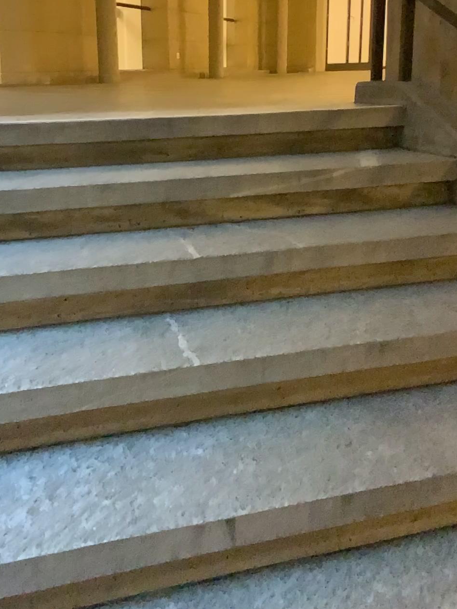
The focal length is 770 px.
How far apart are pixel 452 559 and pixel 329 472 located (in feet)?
0.93

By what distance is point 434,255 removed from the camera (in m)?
2.20

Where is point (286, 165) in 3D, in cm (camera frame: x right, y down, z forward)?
(18, -44, 241)

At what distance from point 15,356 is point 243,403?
1.70 feet

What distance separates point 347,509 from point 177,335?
1.84 feet

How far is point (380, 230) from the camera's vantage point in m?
2.20

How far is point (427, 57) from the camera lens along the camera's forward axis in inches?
115

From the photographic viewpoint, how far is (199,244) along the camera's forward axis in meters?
2.02

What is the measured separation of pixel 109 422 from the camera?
1.68 metres

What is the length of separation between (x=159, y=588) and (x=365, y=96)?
2034mm

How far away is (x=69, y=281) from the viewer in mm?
1862

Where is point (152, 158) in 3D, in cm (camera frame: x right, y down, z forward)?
(-25, -47, 246)

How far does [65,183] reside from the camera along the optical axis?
6.96 feet

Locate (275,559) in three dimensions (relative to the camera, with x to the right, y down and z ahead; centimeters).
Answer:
(9, 48, 151)

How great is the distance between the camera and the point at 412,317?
1957 mm

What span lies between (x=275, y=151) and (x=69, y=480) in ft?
4.94

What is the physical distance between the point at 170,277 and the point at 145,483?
0.61m

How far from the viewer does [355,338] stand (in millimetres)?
1831
